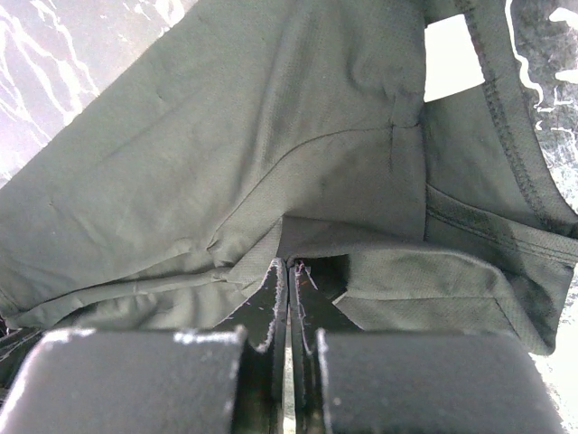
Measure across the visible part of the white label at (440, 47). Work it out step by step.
Real span ≈ 3.2 cm
Endpoints: (433, 23), (455, 92)
Span in the image = sqrt((455 - 433)^2 + (92 - 23)^2) = 72 px
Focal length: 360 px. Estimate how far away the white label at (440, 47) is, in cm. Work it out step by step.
Depth = focal length * real span / span in the image = 360 * 3.2 / 72 = 16.0 cm
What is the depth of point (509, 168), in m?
0.17
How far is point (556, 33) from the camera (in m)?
0.14
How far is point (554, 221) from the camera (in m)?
0.17
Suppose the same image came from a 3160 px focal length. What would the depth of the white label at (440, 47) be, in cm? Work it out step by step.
Depth = focal length * real span / span in the image = 3160 * 3.2 / 72 = 140.4 cm
